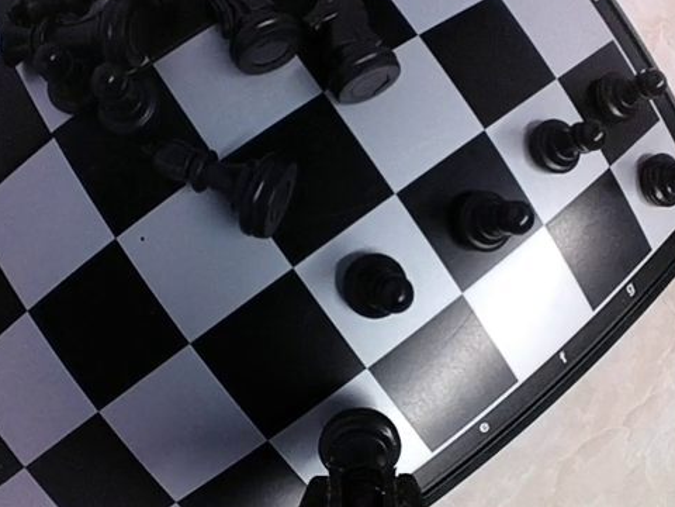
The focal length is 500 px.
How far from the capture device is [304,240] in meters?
0.121

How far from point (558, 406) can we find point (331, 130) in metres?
0.116

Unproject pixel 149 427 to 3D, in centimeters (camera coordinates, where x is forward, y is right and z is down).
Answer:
(11.6, -4.8, 4.4)

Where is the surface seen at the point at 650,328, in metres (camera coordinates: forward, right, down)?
(0.158, 0.116, 0.028)

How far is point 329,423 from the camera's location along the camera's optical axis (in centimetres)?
11.4

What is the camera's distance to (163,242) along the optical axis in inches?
4.56

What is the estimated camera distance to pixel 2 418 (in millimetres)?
110

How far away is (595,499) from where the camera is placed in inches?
6.14

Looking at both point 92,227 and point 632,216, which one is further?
point 632,216

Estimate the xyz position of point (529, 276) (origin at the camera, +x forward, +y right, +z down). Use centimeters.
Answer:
(13.1, 5.3, 0.7)

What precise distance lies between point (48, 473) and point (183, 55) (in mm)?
117

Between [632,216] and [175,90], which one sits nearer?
[175,90]

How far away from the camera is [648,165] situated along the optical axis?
0.136 meters

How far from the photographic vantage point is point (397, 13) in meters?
0.124

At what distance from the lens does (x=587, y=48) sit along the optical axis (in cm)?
13.4

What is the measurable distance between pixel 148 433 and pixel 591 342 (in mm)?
128

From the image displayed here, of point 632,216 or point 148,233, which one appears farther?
point 632,216

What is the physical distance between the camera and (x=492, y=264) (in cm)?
12.9

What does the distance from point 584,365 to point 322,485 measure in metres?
0.092

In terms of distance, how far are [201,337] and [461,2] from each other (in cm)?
11.5

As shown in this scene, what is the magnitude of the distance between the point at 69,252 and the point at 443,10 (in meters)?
0.119
